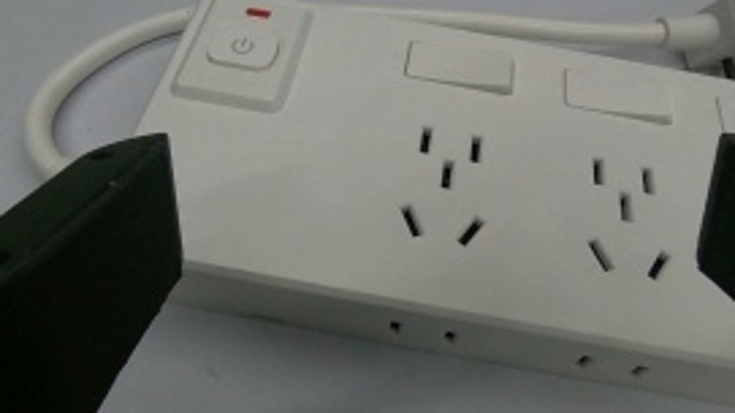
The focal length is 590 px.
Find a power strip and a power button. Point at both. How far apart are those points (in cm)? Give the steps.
Power strip: pixel (443, 180), depth ≈ 14.8 cm
Power button: pixel (242, 47), depth ≈ 15.8 cm
Gap in the image plane ≈ 6.4 cm
Depth gap = 15.8 − 14.8 = 1.0 cm
Distance = √(gap in the image plane² + depth gap²) = √(6.4² + 1.0²) = 6.5 cm
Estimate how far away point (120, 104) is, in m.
0.178
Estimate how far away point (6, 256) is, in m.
0.064
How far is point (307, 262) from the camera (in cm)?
13.0
